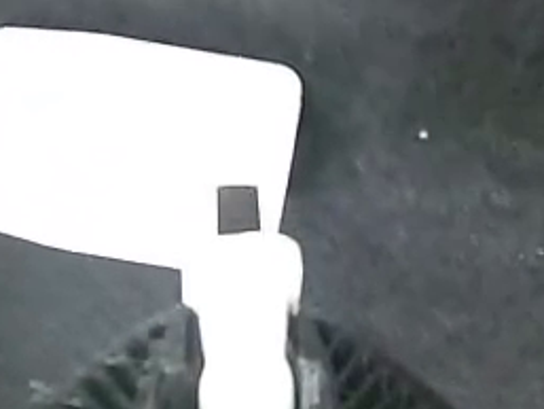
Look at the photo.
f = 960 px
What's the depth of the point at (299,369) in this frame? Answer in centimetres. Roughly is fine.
roughly 12 centimetres

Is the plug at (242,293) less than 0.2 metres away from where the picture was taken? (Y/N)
Y

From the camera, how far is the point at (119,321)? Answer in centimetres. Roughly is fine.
roughly 18 centimetres

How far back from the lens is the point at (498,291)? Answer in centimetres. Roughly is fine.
roughly 17 centimetres

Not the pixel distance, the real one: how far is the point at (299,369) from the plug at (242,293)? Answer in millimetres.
roughly 13 millimetres

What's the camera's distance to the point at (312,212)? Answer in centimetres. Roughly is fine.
roughly 16 centimetres

